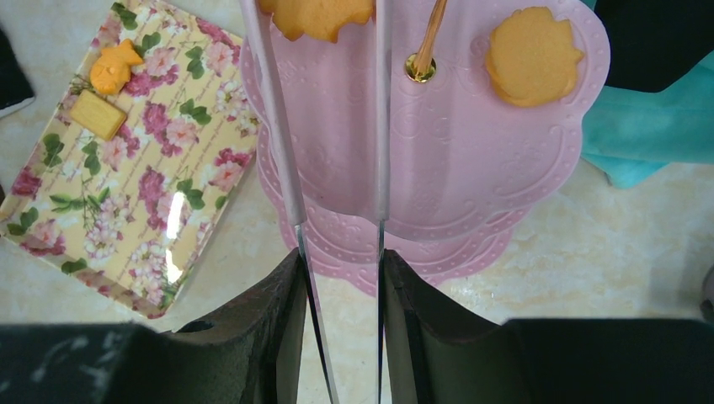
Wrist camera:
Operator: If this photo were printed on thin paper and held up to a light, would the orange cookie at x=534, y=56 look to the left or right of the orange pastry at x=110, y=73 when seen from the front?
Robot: Right
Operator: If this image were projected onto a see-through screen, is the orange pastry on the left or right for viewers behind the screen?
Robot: Right
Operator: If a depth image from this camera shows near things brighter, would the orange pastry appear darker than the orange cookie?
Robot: Yes
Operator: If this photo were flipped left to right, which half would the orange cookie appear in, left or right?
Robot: Left
